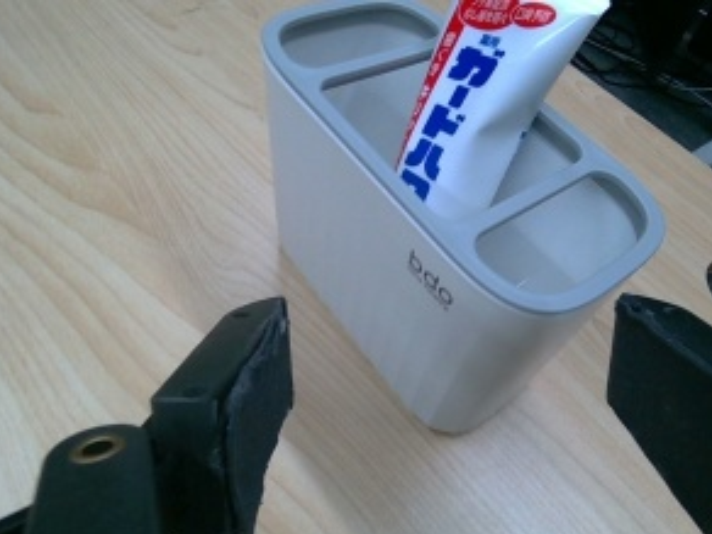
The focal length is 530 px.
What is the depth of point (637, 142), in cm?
38.5
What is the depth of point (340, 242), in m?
0.206
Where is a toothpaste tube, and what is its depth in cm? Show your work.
Position in the image: (510, 40)
Edge pixels: (434, 54), (534, 114)
Size in pixels = sqrt((534 - 434)^2 + (114 - 54)^2) = 117 px
Physical size ≈ 3.9 cm
Depth = focal length * physical size / size in pixels = 530 * 3.9 / 117 = 17.7 cm
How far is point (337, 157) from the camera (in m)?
0.173
